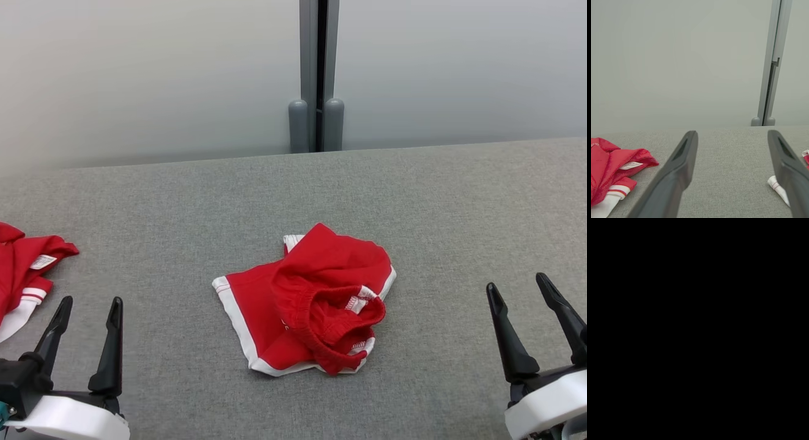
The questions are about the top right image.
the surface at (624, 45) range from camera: 68.2 cm
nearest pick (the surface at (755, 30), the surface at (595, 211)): The surface at (595, 211)
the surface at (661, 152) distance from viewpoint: 36.6 cm
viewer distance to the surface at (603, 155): 28.5 cm
